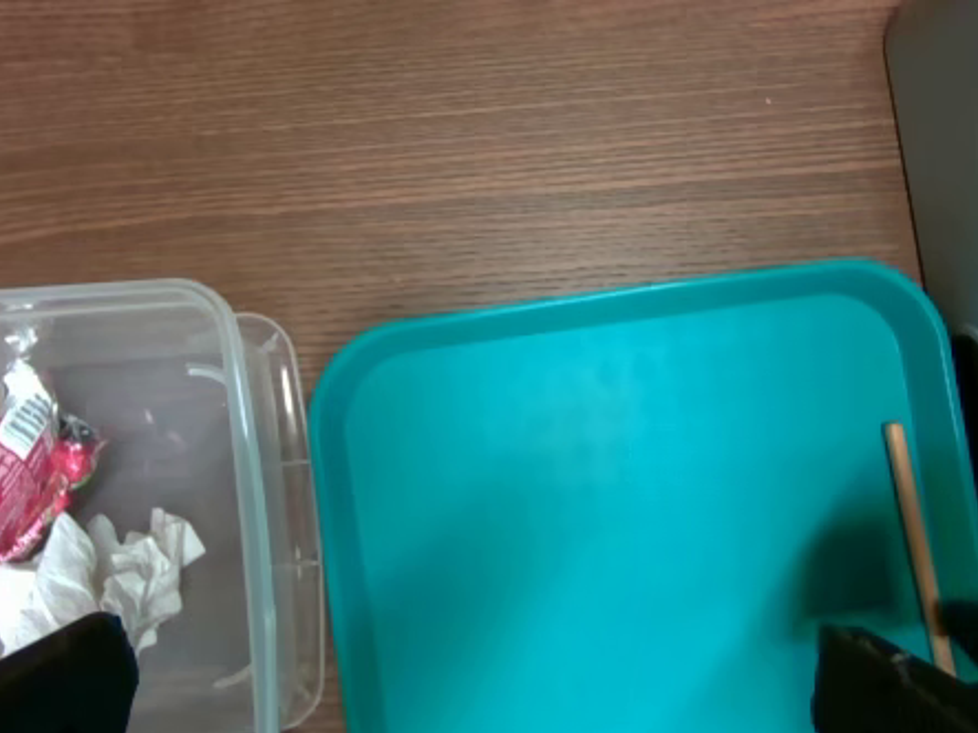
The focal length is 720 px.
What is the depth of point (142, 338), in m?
0.319
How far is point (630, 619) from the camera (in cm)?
33.8
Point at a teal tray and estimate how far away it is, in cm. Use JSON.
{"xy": [610, 497], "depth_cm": 34.1}
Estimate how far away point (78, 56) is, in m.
0.347
